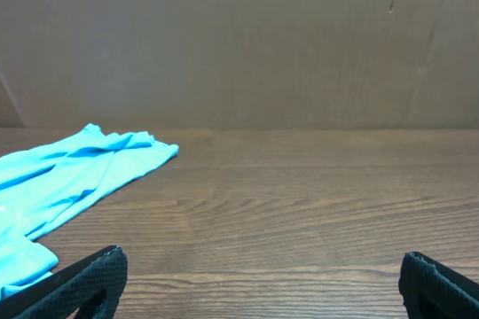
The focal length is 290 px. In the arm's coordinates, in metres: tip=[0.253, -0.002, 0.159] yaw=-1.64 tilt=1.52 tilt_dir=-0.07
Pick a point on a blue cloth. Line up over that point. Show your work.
Blue cloth: pixel (44, 182)
Spot straight below the gripper: below the picture
Offset right in the picture ≈ -0.305 m
Offset up in the picture ≈ 0.268 m
Picture right, in the arm's axes = (cos(yaw), sin(yaw)) = (cos(-1.64), sin(-1.64)) = (-0.069, -0.998)
Picture up, in the arm's axes = (-sin(yaw), cos(yaw)) = (0.998, -0.069)
Move = offset right × picture right + offset up × picture up = -0.305 × (-0.069, -0.998) + 0.268 × (0.998, -0.069) = (0.289, 0.286) m
Goal = tip + move = (0.253, -0.002) + (0.289, 0.286) = (0.542, 0.284) m
Distance to move = √(0.289² + 0.286²) = 0.407 m
Lined up before the move (within 0.02 m)? 0.407 ≥ 0.02, so no
